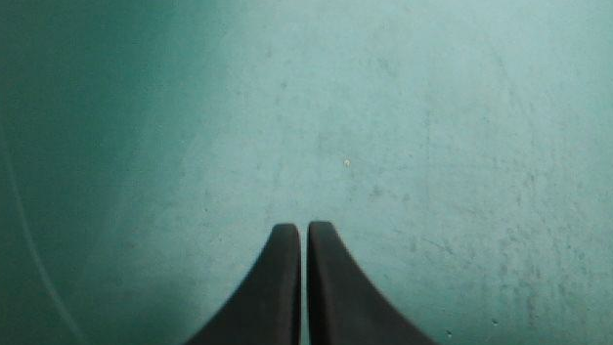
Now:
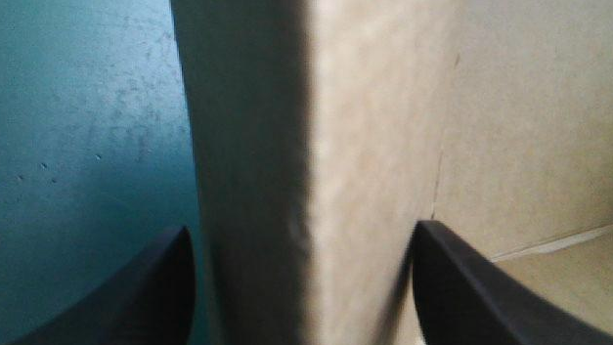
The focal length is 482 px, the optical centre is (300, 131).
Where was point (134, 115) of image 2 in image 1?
[518, 271]
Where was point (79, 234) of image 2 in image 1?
out of view
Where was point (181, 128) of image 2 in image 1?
[561, 287]
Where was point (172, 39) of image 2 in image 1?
[535, 181]
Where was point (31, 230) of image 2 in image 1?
out of view
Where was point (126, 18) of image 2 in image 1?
[494, 159]
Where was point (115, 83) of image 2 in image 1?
[496, 233]
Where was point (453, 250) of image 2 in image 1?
on the gripper
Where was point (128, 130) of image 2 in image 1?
[515, 289]
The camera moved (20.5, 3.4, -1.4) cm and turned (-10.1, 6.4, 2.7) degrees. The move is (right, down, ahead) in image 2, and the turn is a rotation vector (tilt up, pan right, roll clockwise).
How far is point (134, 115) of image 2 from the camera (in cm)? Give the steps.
In image 1: (518, 271)
Lens distortion: small
Corrected for the turn = (518, 271) rotated by (10.1, -6.4, -2.7) degrees = (454, 170)
Parallax in x = 454 − 134 = 320 px
Pixels from centre = 454 − 300 = 154 px
Depth = (focal length × move right − pixels from centre × move ahead) ÷ parallax = (482 × 20.5 − 154 × (-1.4)) ÷ 320 = (9881 − (-215.6)) ÷ 320 = 10096.6 ÷ 320 = 31.6 cm
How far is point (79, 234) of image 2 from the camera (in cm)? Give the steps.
In image 1: out of view, so can't triangulate
Depth ≈ 29.2 cm
